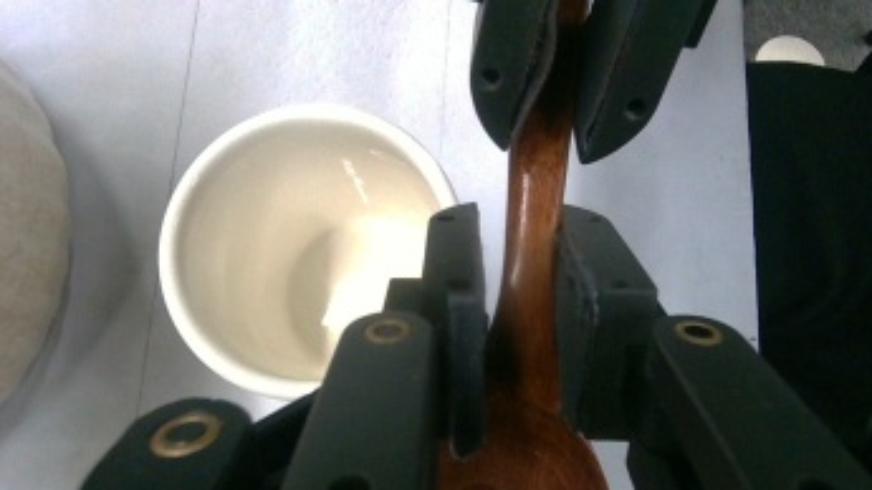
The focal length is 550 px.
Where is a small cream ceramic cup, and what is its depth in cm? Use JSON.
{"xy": [281, 238], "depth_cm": 14.9}
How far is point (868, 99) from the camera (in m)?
0.29
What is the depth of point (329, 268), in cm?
17.0
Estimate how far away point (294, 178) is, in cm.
13.4
